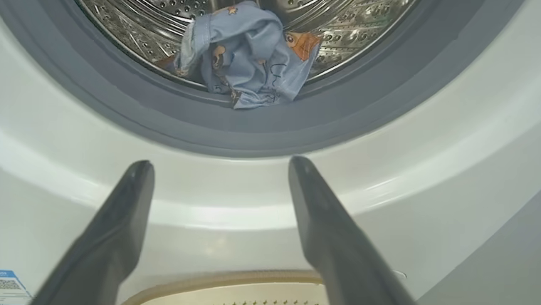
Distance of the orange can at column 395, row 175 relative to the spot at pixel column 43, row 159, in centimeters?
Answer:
orange can not found
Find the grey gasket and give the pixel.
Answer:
column 45, row 44
